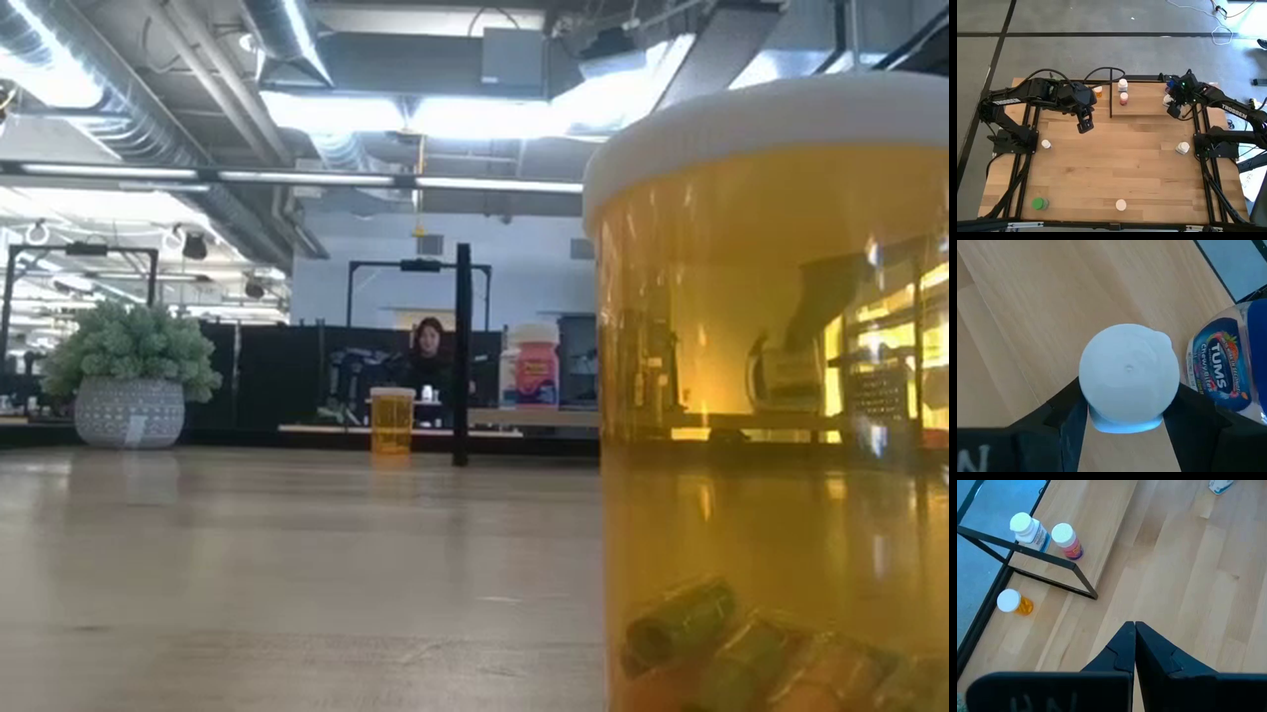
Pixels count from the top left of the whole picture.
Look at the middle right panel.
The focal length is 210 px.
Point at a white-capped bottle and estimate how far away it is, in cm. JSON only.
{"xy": [1129, 379], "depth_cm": 7.9}
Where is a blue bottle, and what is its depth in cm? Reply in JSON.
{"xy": [1248, 362], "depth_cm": 10.9}
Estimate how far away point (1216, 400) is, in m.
0.137
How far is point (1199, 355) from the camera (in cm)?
14.9
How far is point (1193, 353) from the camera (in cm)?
15.6
